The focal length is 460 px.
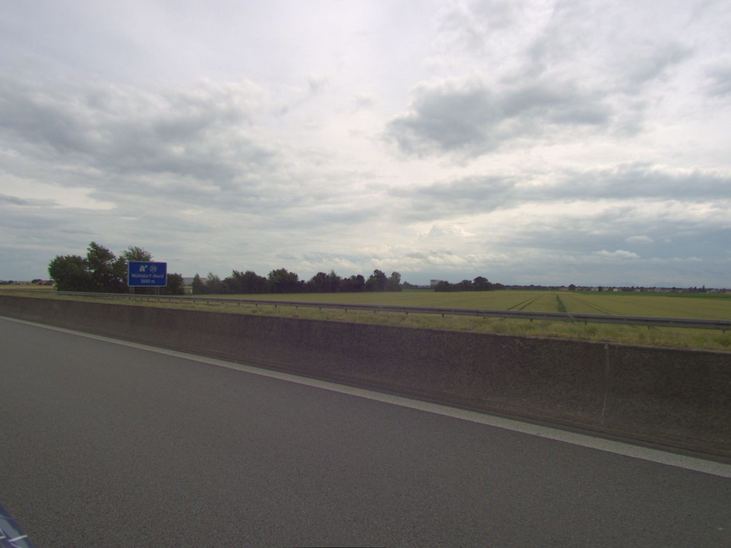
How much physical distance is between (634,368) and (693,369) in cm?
46

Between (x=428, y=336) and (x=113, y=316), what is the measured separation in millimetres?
9881

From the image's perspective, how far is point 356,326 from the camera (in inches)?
265

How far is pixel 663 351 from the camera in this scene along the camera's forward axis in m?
4.44

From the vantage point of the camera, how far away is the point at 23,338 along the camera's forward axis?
11824mm

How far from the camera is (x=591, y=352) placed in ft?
15.7

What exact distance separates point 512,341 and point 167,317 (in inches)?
317

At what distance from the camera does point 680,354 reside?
14.3 ft

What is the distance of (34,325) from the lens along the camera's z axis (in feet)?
49.9

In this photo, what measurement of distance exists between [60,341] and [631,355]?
12233 millimetres

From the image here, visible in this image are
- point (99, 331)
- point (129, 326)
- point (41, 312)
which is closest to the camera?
point (129, 326)

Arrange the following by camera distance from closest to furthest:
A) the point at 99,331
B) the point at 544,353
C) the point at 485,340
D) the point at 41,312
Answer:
the point at 544,353 → the point at 485,340 → the point at 99,331 → the point at 41,312

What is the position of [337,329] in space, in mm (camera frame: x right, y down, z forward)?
(-436, 829, 6974)

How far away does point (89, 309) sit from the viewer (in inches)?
523

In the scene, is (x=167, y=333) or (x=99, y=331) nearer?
(x=167, y=333)

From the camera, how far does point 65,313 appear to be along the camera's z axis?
47.9 ft

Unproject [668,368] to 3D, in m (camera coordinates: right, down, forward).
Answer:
(2.82, 0.86, 4.41)

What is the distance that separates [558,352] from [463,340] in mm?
1111

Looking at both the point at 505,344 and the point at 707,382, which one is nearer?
the point at 707,382

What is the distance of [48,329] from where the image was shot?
46.0ft

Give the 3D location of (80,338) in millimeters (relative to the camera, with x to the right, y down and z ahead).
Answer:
(-7545, 1645, 11687)

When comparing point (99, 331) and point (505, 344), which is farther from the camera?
point (99, 331)

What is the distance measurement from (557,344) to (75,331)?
44.2ft
